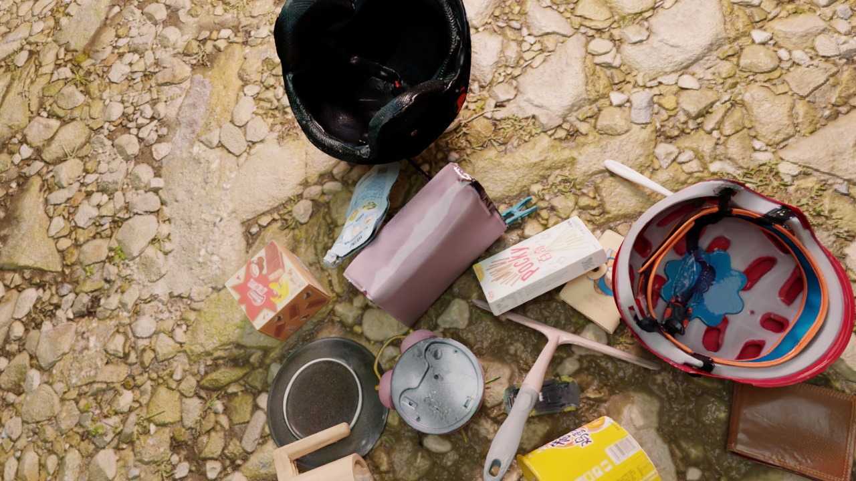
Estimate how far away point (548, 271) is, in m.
0.778
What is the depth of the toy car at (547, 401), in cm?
74.5
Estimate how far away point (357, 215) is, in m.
0.810
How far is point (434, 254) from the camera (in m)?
0.743
